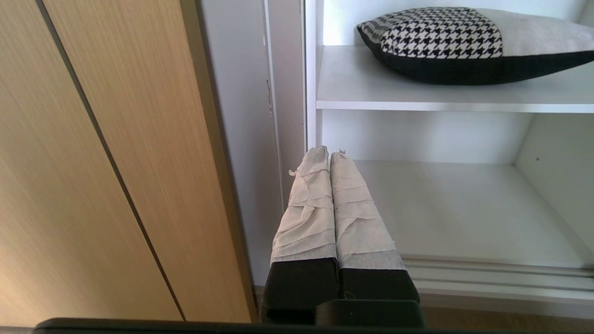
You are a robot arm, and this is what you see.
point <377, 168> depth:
113.2 cm
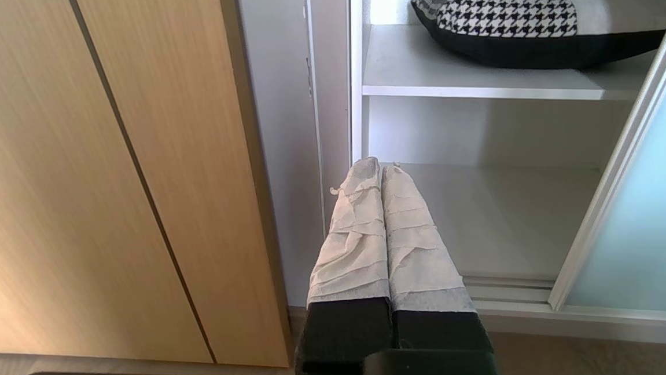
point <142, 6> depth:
39.1 cm
